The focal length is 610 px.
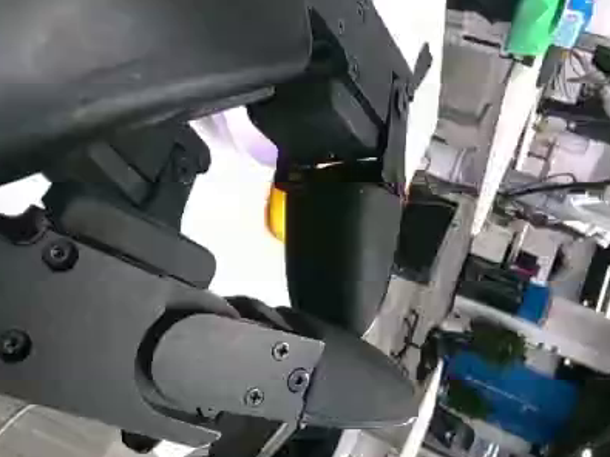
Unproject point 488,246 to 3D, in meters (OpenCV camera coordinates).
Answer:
(1.538, 0.149, 5.061)

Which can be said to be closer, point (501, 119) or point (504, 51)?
point (504, 51)

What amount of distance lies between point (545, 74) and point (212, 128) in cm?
148.1

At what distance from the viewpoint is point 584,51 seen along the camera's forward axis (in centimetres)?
237.8

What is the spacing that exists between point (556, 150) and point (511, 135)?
8.702 ft

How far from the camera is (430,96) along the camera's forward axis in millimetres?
788

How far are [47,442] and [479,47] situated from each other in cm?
129.6

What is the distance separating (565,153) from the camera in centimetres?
385.5

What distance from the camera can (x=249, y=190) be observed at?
1.304 ft

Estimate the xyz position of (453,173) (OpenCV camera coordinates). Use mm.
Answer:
(615, -228, 2516)

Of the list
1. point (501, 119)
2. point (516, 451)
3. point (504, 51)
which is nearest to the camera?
point (504, 51)

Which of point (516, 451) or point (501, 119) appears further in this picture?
point (516, 451)

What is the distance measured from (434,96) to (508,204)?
1.812 m

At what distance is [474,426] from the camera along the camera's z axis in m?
5.071

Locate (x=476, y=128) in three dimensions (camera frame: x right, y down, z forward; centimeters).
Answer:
(38.0, -22.2, 134.1)

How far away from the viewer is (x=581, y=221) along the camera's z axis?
230.1cm

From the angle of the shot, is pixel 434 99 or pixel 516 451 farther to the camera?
pixel 516 451

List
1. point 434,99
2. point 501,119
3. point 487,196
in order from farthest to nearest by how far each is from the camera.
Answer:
point 487,196
point 501,119
point 434,99

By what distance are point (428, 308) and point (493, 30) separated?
3715 millimetres

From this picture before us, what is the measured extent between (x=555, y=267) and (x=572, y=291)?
0.756 feet

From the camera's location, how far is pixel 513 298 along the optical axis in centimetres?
490.2

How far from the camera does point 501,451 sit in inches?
197.20

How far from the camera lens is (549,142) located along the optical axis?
3.913m
